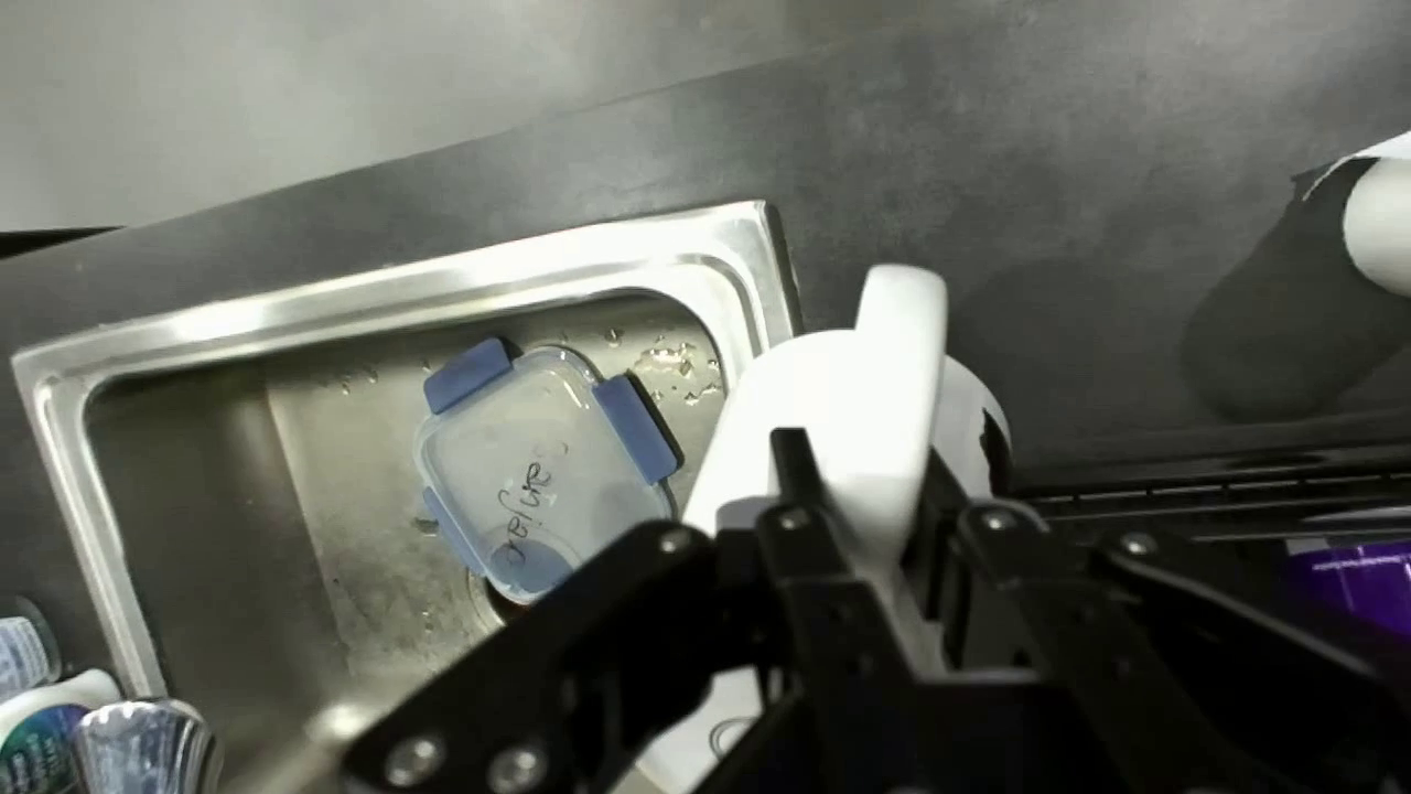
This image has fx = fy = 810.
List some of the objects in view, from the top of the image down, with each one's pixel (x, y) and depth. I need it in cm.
- clear plastic food container: [531, 465], 61.8 cm
- stainless steel sink: [237, 485], 66.3 cm
- purple package: [1370, 581], 26.7 cm

